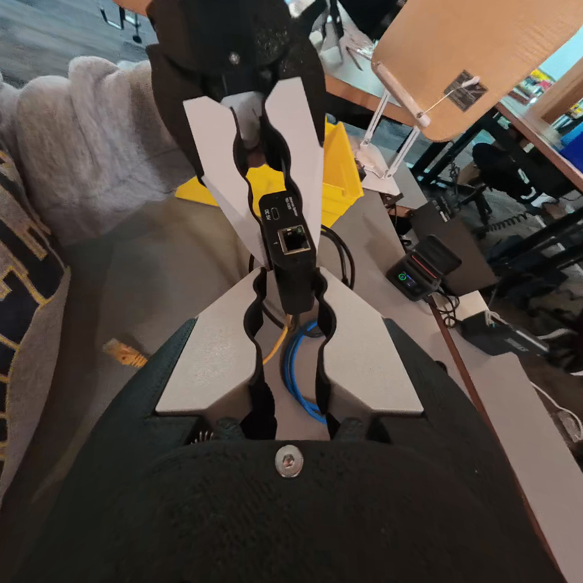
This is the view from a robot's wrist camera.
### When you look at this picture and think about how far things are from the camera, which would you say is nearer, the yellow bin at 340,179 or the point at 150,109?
That's the point at 150,109.

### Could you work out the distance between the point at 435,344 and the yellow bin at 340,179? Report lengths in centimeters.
approx 33.4 cm

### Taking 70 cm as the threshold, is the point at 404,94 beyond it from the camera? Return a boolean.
false

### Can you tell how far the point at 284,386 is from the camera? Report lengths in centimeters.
Roughly 29.7 cm.

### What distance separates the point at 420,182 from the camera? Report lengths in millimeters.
Maybe 2347 mm.

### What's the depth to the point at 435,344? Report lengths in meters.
Its depth is about 0.421 m.

